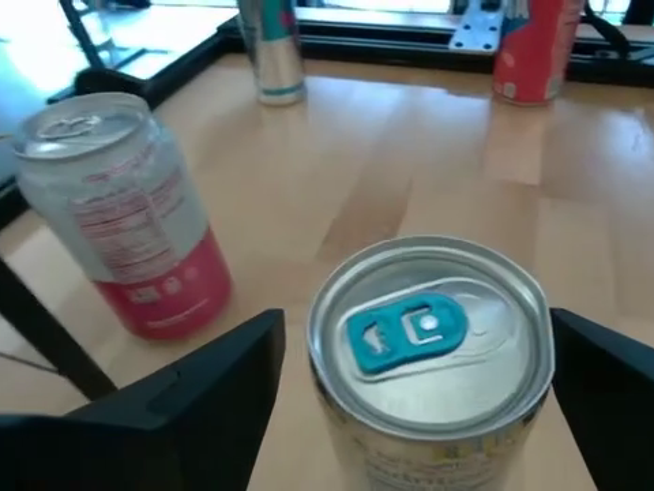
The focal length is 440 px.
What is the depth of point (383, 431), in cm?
8.3
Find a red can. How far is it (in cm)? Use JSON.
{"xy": [537, 32], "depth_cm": 36.8}
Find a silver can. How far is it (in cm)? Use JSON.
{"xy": [269, 19], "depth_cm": 38.8}
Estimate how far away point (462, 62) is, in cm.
47.0
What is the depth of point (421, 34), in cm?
51.5
